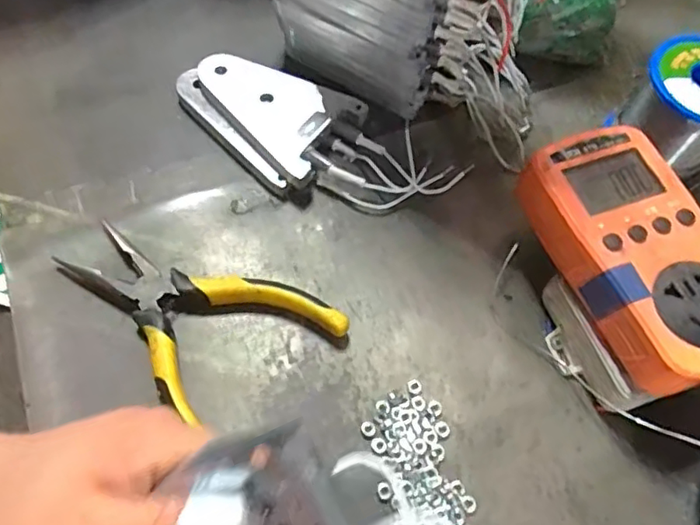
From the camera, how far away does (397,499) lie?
27.7cm

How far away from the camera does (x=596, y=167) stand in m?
0.30

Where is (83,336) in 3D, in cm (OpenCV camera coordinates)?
(-13.8, 3.9, 30.1)

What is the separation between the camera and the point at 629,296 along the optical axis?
26.6 centimetres

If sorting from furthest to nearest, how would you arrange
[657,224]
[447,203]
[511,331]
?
[447,203] → [511,331] → [657,224]

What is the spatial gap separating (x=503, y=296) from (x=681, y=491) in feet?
0.41

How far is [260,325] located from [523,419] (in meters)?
0.14

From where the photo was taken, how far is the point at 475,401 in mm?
305

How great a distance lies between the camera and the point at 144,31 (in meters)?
0.41

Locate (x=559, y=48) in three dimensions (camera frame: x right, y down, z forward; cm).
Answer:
(14.1, -14.5, 40.3)

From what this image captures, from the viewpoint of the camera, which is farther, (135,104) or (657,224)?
(135,104)

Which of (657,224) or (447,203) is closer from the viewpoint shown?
(657,224)

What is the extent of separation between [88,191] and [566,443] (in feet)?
0.97

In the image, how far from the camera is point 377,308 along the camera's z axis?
0.32 m

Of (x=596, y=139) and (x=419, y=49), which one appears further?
(x=419, y=49)

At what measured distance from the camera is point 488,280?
334mm

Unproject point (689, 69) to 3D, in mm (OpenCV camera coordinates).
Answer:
(190, -108, 337)

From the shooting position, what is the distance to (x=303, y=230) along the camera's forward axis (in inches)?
13.45

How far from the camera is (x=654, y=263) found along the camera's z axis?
271 millimetres

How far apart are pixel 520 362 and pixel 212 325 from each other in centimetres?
16.5

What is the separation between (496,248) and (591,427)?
0.353ft

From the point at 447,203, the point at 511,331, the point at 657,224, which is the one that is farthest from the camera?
the point at 447,203

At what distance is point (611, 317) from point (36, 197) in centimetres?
31.5
